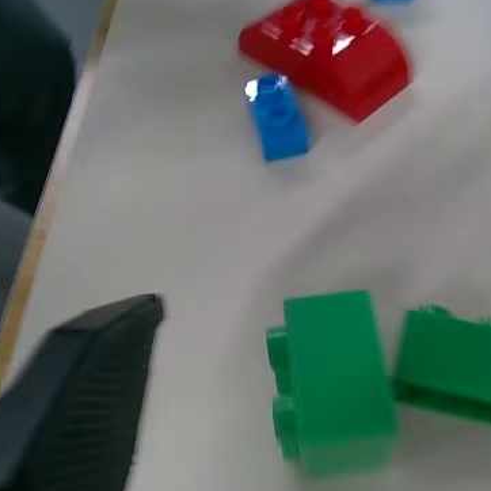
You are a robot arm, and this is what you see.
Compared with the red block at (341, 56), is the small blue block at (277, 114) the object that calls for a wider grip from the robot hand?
no
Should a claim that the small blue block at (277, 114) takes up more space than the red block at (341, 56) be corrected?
yes
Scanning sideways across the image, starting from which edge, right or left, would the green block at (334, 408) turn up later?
left
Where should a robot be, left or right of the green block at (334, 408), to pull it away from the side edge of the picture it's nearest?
left
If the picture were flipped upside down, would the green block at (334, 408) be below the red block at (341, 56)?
no
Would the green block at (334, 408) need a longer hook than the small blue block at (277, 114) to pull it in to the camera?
no
